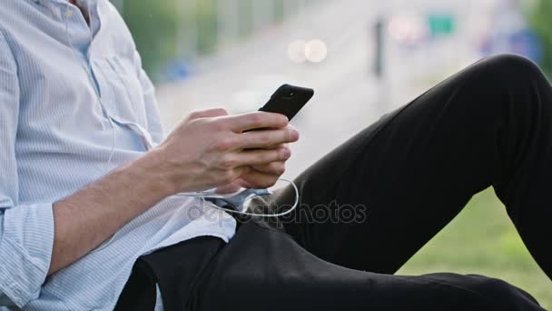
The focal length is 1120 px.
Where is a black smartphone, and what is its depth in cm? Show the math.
Position in the image: (288, 100)
Opposite edges: (259, 110), (313, 91)
Apparent size = √((313 - 259)² + (110 - 91)²) = 57 px
Actual size ≈ 7.3 cm
Distance from the camera = focal length · actual size / apparent size = 1120 · 7.3 / 57 = 143.4 cm
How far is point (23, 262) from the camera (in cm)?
126.7
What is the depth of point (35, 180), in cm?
135.5
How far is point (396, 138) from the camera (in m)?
1.442
